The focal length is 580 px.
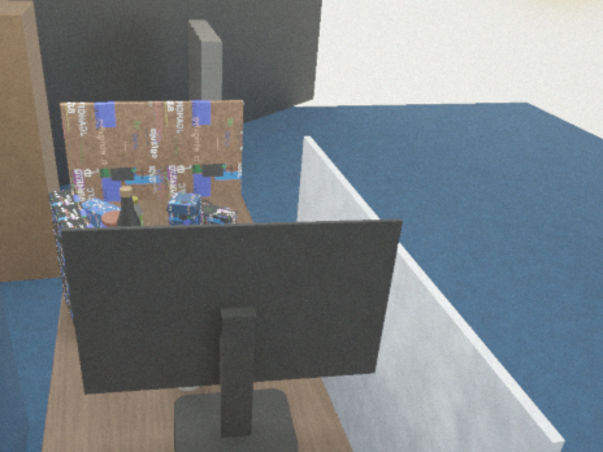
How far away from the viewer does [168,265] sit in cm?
86.9

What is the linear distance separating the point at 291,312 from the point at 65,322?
0.623 metres

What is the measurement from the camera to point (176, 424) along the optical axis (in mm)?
1049

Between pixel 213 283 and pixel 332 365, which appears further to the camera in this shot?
pixel 332 365

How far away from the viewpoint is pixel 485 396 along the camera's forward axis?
100.4 cm

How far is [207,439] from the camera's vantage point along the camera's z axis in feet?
3.360

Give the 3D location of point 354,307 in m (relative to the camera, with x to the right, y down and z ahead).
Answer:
(0.088, 0.138, 0.979)

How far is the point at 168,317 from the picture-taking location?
91.5 centimetres

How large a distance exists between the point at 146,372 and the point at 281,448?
27.8 centimetres

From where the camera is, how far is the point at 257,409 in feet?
3.600

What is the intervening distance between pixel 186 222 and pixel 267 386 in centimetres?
49.3

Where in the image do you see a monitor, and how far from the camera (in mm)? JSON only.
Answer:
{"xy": [229, 320], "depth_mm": 908}

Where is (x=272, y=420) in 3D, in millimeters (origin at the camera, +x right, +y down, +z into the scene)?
(-55, 366, 1078)

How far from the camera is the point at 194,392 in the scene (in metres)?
1.135

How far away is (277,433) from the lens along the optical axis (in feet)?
3.450

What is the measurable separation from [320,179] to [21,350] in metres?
1.682
